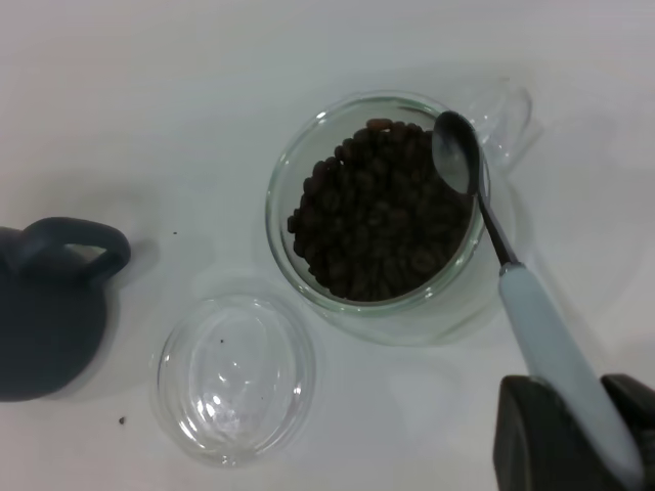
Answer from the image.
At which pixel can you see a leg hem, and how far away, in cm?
I don't see any leg hem in this image.
